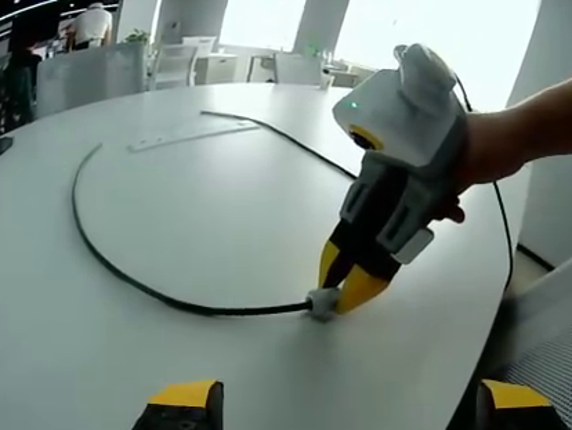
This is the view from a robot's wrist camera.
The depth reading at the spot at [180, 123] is 0.621 m.
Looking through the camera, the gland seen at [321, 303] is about 0.224 m away.
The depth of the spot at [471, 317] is 0.241 m.
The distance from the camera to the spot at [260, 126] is 0.657 m.
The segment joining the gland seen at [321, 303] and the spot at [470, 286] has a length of 0.194 m.
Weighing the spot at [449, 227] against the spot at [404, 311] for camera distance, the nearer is the spot at [404, 311].
